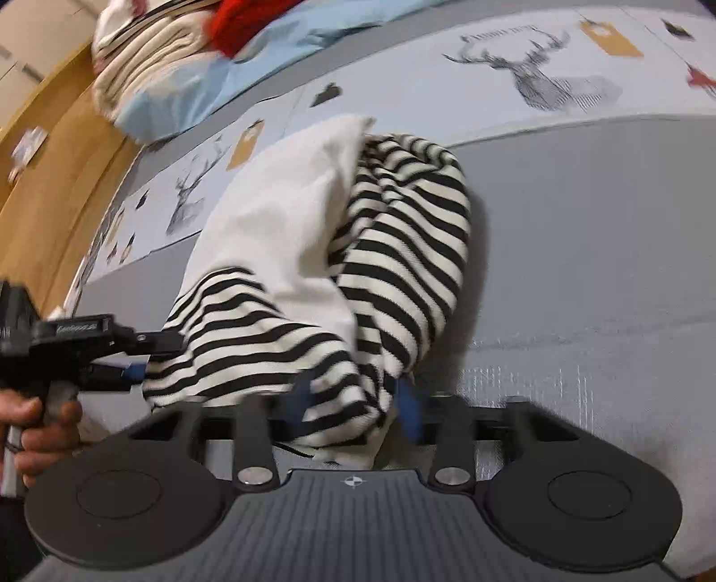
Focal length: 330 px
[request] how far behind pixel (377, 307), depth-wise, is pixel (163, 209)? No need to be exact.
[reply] Relative to pixel (377, 307), pixel (163, 209) is further back by 46 cm.
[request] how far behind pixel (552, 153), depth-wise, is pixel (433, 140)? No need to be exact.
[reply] Relative to pixel (552, 153), pixel (433, 140) is further back by 8 cm.
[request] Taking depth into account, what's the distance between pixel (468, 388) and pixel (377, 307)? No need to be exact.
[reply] A string stretched from pixel (468, 388) to pixel (377, 307) would measure 9 cm.
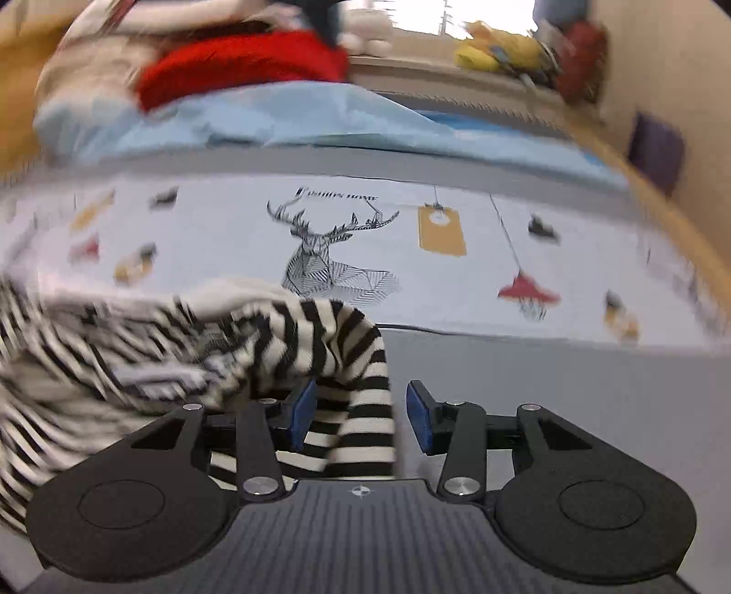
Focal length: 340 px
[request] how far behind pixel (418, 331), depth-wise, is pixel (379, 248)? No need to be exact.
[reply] Relative to pixel (418, 331), pixel (379, 248) is further back by 9 cm.
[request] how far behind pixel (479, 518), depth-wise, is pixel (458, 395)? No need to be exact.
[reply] Relative to pixel (479, 518), pixel (458, 395) is further back by 21 cm.
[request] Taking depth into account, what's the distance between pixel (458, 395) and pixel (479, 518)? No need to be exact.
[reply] A string stretched from pixel (458, 395) to pixel (479, 518) would measure 22 cm.
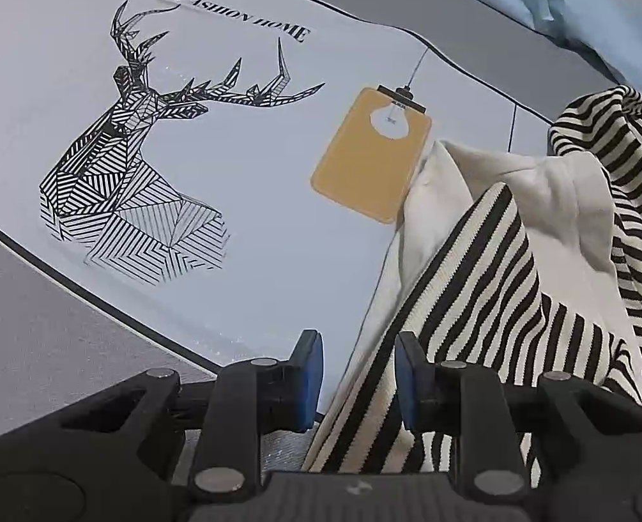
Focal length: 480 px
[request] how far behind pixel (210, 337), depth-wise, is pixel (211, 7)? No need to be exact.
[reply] Relative to pixel (210, 337), pixel (211, 7) is further back by 11 cm.
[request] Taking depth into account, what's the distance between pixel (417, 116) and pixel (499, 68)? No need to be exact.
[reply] A string stretched from pixel (417, 116) to pixel (499, 68) would measure 14 cm.
